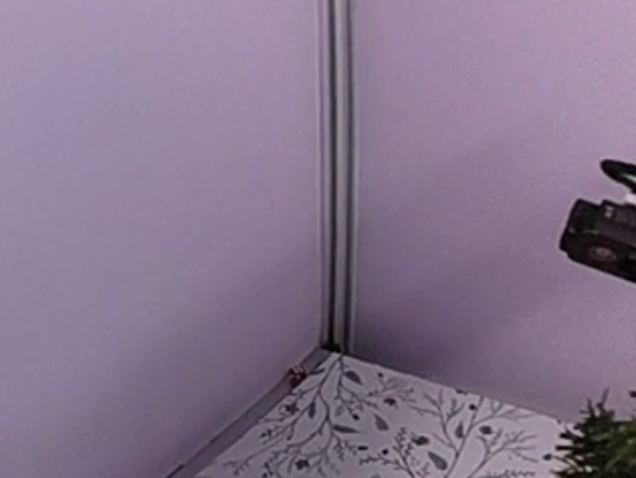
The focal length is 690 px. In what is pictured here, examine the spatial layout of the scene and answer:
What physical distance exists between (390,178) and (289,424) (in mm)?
300

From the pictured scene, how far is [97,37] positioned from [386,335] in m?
0.541

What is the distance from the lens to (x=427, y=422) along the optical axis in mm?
716

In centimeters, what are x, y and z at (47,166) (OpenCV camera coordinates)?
(-18.8, -5.2, 45.3)

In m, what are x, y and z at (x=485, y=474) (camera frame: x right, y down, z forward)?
(0.169, 0.228, 0.637)

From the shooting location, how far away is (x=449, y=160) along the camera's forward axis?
749 millimetres

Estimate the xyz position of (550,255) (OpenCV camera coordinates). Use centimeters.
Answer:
(25.4, 1.7, 72.6)

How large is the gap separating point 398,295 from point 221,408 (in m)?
0.264

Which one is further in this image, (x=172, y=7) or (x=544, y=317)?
(x=544, y=317)

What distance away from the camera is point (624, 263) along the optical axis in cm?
32.8

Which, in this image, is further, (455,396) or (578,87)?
(455,396)

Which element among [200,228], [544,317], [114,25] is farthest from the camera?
[544,317]

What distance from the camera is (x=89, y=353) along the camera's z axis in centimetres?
52.4

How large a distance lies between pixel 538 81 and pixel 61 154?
1.534ft

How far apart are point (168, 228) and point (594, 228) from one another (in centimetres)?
37.2

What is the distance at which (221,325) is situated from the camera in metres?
0.679

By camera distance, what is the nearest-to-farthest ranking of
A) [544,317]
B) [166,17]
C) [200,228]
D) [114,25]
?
1. [114,25]
2. [166,17]
3. [200,228]
4. [544,317]

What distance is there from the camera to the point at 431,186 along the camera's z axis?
0.771 metres

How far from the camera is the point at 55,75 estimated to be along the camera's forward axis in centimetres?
44.3

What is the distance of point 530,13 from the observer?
0.649m

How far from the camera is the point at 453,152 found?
2.442ft

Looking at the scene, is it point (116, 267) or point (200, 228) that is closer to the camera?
point (116, 267)

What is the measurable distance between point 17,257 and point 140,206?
12.5 centimetres
